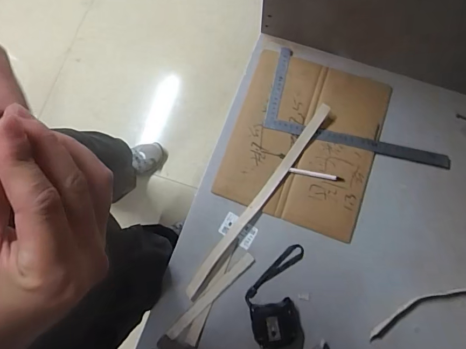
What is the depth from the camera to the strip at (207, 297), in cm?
60.7
